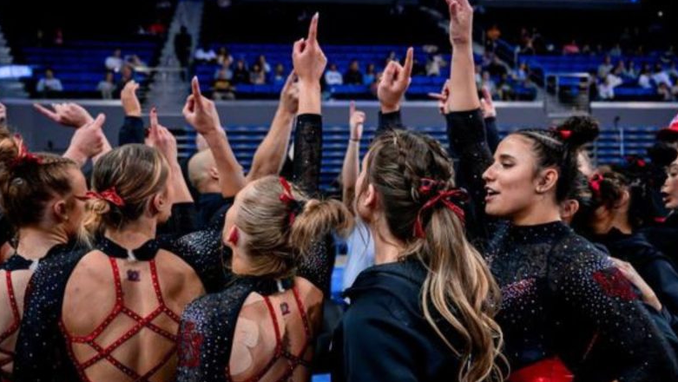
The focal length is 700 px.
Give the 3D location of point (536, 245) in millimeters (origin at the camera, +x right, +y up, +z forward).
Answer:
(514, -142, 1841)

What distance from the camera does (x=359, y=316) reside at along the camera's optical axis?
4.75 feet

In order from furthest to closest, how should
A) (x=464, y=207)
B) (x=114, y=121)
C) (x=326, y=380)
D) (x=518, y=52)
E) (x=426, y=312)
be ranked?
(x=518, y=52) → (x=114, y=121) → (x=326, y=380) → (x=464, y=207) → (x=426, y=312)

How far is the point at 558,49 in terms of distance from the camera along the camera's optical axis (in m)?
16.7

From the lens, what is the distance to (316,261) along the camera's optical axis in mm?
1891

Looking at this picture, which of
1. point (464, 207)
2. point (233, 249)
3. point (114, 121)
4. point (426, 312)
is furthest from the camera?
point (114, 121)

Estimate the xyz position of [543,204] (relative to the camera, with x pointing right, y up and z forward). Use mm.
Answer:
(539, -36, 1879)

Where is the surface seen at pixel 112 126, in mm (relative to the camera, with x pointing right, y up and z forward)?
(-3612, 1033, 10977)

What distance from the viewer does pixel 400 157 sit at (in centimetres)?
167

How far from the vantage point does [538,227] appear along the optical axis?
186 cm

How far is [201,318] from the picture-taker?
1617 millimetres

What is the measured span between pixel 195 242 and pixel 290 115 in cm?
83

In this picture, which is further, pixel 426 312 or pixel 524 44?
pixel 524 44

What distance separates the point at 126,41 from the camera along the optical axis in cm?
1388

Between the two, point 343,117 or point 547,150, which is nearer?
point 547,150

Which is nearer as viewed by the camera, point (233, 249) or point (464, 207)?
point (233, 249)

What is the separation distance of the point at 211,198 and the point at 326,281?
1.21 metres

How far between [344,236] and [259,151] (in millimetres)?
764

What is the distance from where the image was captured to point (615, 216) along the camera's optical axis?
2.66m

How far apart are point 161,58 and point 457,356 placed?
12990mm

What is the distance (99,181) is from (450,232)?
96 centimetres

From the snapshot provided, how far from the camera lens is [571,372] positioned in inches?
72.2

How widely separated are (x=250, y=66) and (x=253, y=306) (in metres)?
12.0
